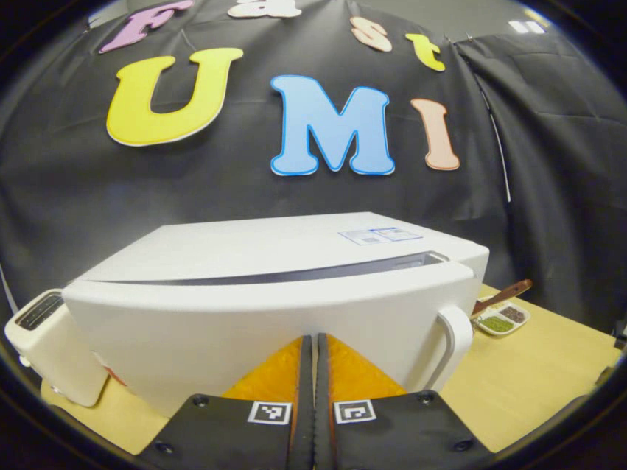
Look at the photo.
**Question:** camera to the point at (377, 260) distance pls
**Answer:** 8.0 in.

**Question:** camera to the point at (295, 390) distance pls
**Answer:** 3.2 in.

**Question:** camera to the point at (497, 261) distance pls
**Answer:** 32.9 in.

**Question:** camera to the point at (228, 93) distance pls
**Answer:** 17.4 in.

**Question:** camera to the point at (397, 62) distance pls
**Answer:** 23.5 in.

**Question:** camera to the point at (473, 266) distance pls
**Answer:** 8.3 in.

